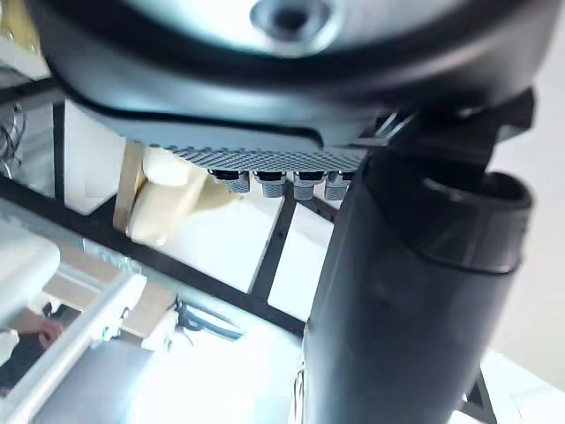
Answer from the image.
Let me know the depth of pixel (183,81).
About 4.7 cm
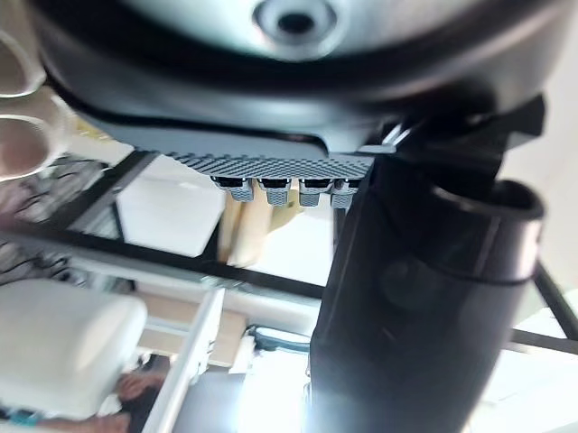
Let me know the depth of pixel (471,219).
About 4.4 cm
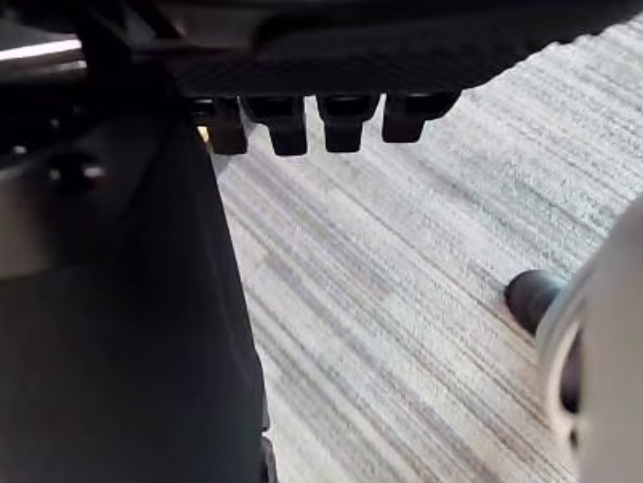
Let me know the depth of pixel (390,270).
About 60.4 cm
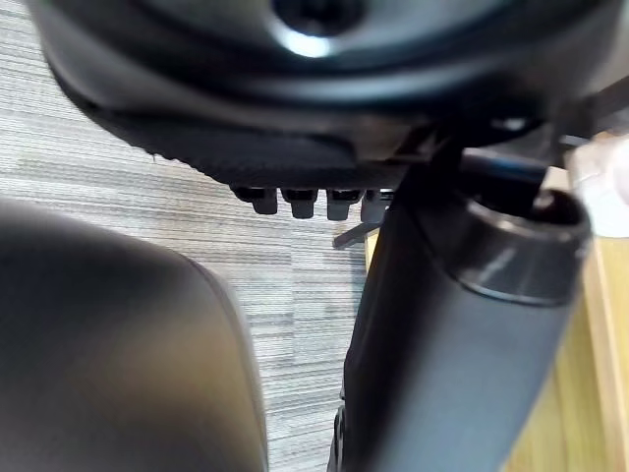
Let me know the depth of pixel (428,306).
About 3.9 cm
